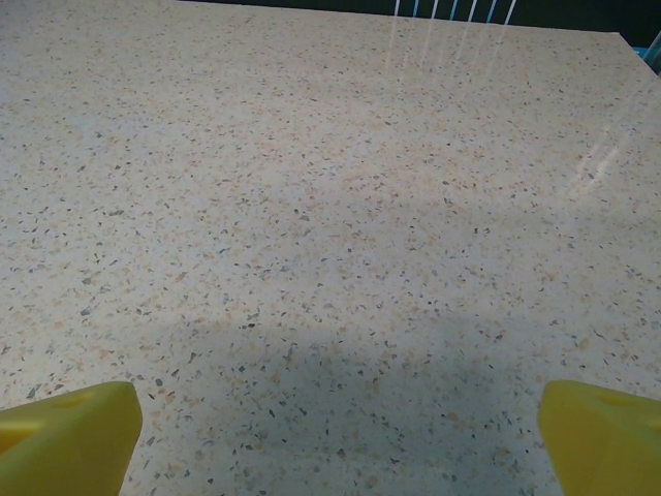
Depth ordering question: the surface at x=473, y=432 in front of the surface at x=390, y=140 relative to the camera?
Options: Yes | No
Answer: Yes
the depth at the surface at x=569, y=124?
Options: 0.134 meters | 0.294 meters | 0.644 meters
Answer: 0.294 meters
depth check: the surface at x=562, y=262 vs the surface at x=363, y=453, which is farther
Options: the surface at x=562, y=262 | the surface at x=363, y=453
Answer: the surface at x=562, y=262
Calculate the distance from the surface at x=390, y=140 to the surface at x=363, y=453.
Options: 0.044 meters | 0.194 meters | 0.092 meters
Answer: 0.194 meters
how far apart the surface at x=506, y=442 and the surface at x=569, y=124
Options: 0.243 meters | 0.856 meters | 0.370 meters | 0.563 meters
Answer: 0.243 meters
